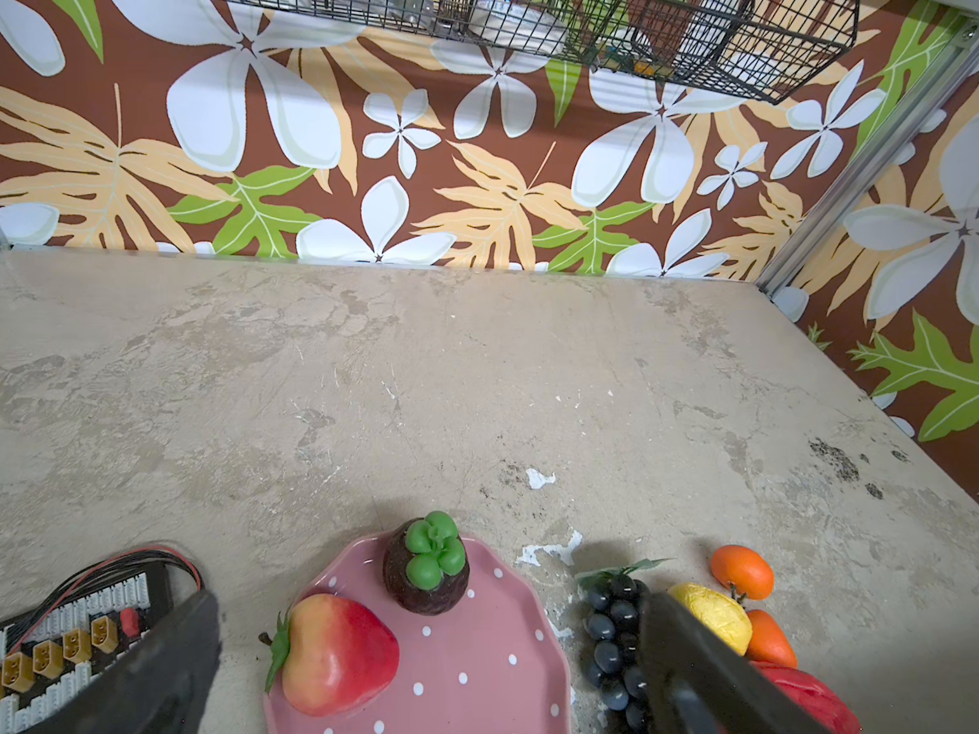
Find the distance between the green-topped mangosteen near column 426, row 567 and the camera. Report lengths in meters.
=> 0.276 m
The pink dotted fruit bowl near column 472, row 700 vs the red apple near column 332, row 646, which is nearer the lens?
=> the red apple
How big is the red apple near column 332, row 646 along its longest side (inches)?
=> 3.2 in
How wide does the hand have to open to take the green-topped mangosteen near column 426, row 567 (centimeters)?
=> 5.9 cm
